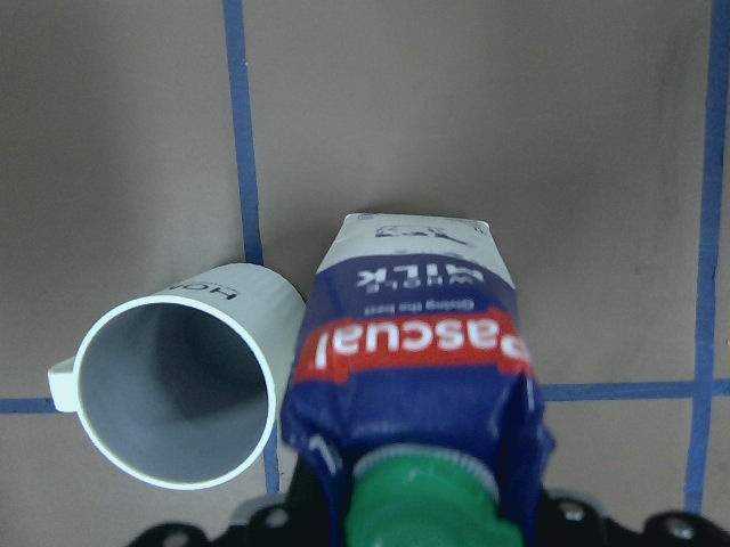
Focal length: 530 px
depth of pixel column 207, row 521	33.1 cm
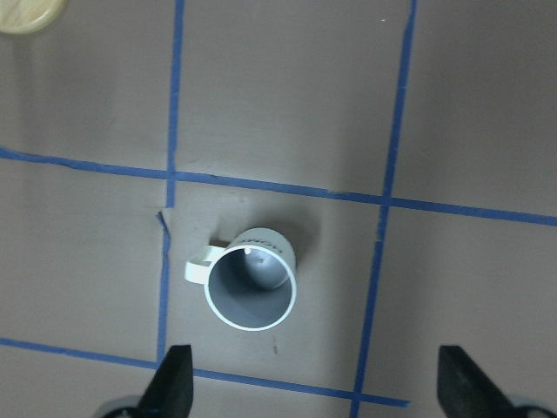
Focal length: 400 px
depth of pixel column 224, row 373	48.8 cm
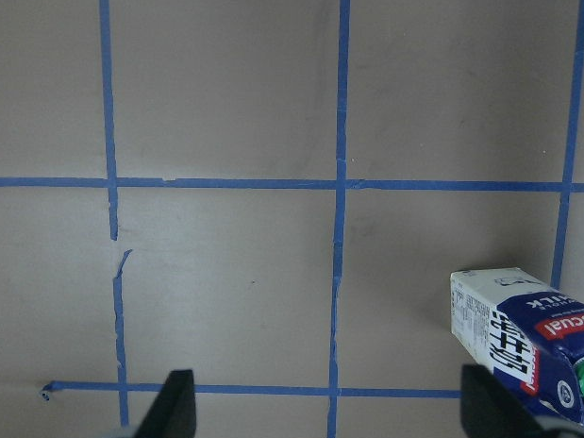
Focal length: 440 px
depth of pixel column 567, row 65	44.0 cm
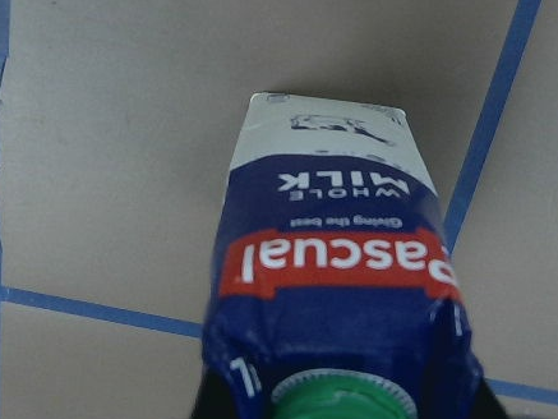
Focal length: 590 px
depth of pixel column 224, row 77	28.3 cm
